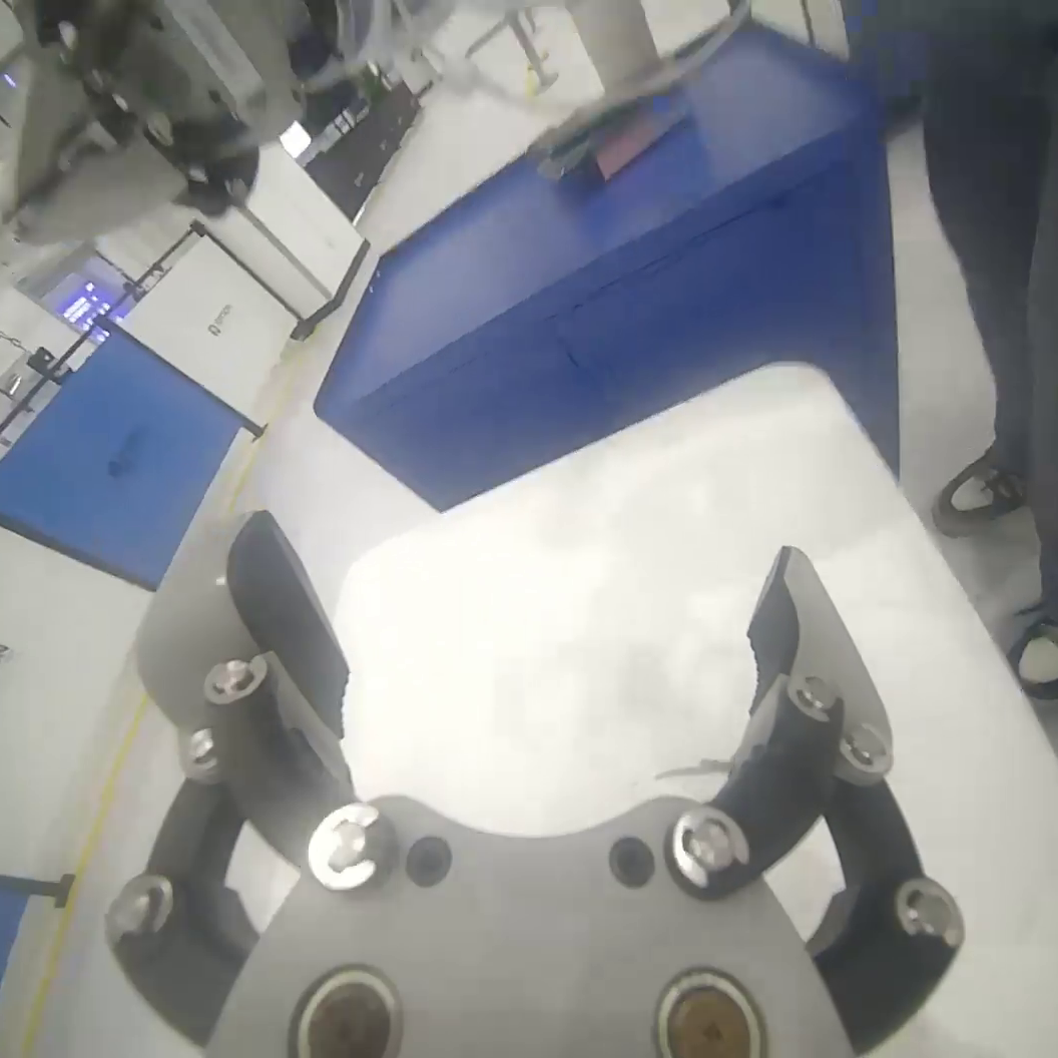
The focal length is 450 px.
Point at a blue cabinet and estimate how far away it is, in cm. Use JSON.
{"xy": [617, 261], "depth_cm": 40.2}
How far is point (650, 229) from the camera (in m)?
0.381
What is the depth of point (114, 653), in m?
1.991
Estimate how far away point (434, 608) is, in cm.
51.3
